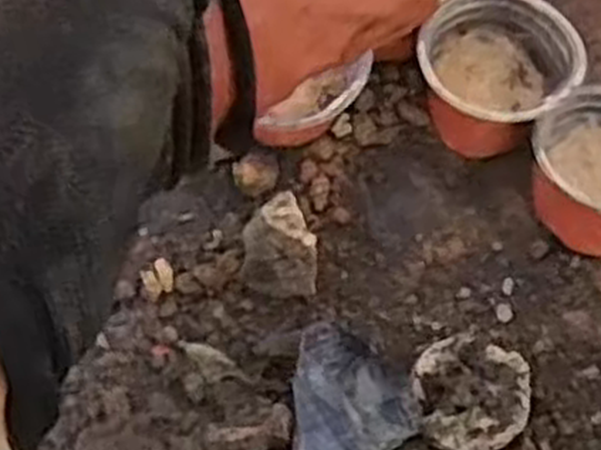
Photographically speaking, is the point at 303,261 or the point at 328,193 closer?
the point at 303,261

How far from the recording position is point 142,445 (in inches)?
21.49

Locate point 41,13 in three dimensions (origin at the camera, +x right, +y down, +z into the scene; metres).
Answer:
(-0.045, -0.037, 0.178)

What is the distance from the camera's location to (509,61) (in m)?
0.66

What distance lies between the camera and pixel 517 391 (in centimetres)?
59.1

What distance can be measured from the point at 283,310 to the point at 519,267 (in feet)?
0.51

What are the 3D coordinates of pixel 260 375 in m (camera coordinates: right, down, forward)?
(-0.023, 0.089, 0.605)

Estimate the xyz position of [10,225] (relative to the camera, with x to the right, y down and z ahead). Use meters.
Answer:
(-0.047, 0.000, 0.167)

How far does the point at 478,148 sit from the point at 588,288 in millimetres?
114

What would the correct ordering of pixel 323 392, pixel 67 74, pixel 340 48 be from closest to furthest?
pixel 67 74
pixel 340 48
pixel 323 392

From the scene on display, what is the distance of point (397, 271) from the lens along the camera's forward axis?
65.1 centimetres

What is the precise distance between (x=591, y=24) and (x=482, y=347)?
262mm

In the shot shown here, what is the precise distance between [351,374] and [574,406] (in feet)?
0.46

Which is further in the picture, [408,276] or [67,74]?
[408,276]

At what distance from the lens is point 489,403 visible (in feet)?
1.90

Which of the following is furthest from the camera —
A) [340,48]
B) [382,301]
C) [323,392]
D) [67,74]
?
[382,301]

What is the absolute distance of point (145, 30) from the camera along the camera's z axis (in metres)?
0.18

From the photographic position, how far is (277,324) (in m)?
0.63

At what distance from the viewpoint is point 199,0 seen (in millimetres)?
198

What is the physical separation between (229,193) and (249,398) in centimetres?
13.8

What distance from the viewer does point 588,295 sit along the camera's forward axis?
0.65 metres

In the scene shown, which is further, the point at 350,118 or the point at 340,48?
the point at 350,118
